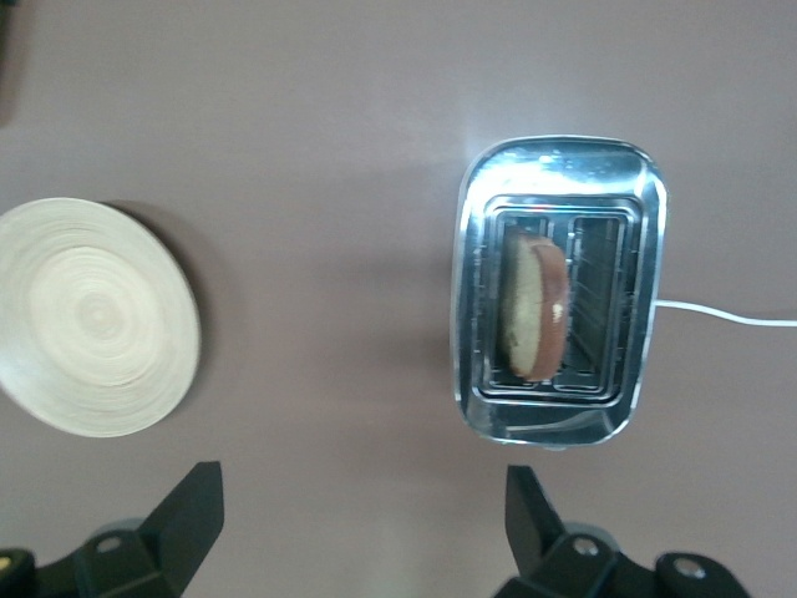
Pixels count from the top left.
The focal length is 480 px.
Input: Is it false that the toaster sits right of the photo's centre?
(1) no
(2) yes
Output: 1
Input: Would a small pan to the left move the toaster closer to the edge of the picture?
(1) no
(2) yes
Output: 2
